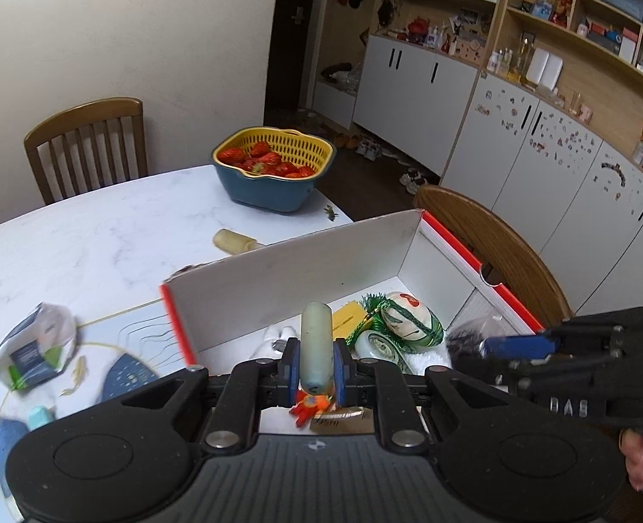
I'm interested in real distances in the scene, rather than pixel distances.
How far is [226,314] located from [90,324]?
7.06 inches

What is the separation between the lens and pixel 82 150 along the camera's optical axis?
846mm

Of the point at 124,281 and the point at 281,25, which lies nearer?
the point at 124,281

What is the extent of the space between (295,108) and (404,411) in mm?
3301

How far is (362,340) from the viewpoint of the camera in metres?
0.30

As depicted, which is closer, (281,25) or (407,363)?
(407,363)

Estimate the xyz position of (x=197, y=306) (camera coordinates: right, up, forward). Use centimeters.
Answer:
(-10.5, -3.8, 25.4)

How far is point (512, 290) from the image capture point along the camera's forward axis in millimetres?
508

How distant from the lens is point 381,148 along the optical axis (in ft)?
8.05

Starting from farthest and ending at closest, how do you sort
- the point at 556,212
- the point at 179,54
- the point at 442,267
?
the point at 556,212
the point at 179,54
the point at 442,267

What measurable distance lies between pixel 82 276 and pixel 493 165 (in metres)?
1.96

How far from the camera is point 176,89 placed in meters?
0.97

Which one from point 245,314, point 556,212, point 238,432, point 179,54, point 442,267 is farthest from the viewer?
point 556,212

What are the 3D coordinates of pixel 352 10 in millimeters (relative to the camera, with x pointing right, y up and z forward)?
(302, 2362, 2289)

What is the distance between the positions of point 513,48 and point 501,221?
1765mm

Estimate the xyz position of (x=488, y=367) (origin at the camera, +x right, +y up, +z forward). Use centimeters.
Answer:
(10.4, -6.5, 16.9)

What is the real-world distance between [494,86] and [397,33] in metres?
1.03

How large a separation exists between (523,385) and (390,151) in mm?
2551

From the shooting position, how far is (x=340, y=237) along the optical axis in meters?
0.30

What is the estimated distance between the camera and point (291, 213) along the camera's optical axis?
48.7 cm

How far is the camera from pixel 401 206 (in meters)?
2.00

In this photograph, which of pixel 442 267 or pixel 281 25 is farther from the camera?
pixel 281 25

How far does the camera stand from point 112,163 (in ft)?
3.10
